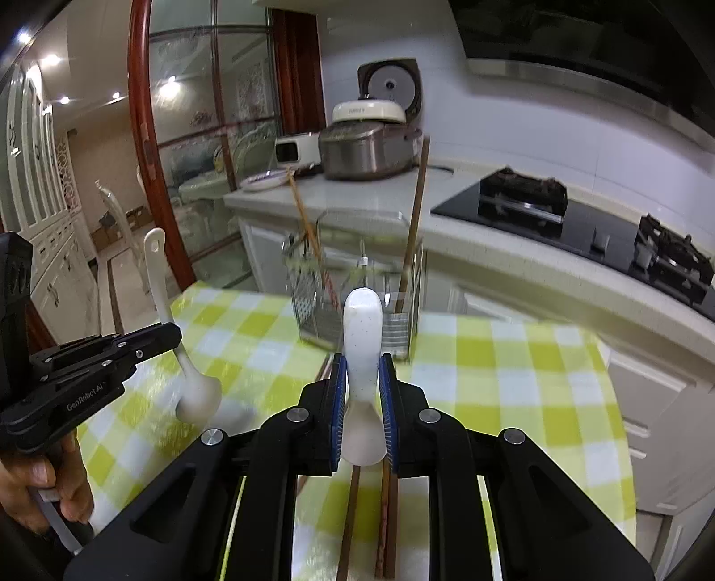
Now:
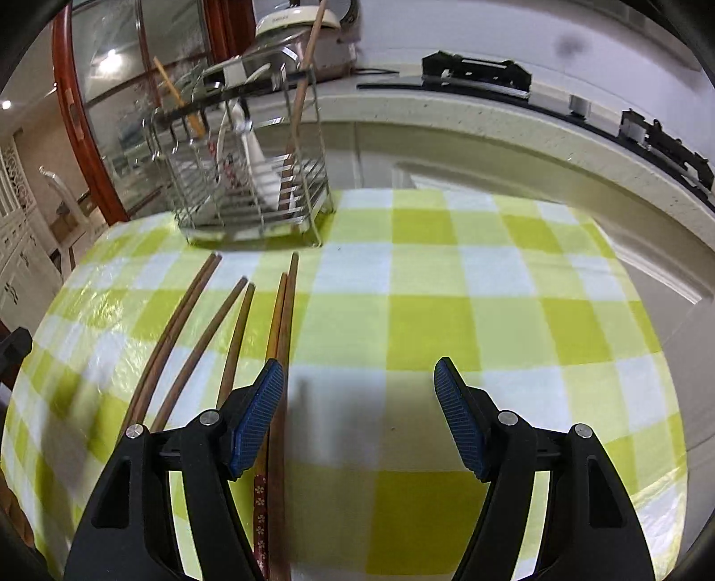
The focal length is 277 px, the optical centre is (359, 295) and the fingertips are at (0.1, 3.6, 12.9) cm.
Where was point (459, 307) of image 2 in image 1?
[494, 412]
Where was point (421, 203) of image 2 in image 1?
[475, 331]
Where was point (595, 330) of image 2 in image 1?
[575, 425]
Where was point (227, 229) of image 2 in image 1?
[335, 338]
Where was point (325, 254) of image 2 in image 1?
[414, 370]
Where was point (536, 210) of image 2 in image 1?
[553, 337]
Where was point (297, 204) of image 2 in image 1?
[401, 338]
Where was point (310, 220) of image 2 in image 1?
[408, 349]
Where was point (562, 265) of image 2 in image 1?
[562, 382]
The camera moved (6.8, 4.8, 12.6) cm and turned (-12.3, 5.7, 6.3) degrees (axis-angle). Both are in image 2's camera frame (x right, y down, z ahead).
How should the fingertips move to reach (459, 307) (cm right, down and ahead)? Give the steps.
In image 1: (494, 412)
Lens distortion: too large to triangulate
Depth ≈ 17.6 cm
Right of the camera ≈ 6.7 cm
Down from the camera ≈ 0.8 cm
Offset = (right, down, depth) - fingertips = (6.7, 0.8, 17.6) - (0.1, 3.6, 12.9) = (6.6, -2.8, 4.7) cm
If I closed now, would that point be between the fingertips? no
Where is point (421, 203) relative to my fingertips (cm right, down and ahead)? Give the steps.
In image 1: (475, 331)
Lens distortion: too large to triangulate
Depth ≈ 26.7 cm
Right of the camera ≈ 6.3 cm
Down from the camera ≈ -9.5 cm
Offset = (right, down, depth) - fingertips = (6.3, -9.5, 26.7) - (0.1, 3.6, 12.9) = (6.2, -13.1, 13.8) cm
If I closed now, would that point be between the fingertips? no
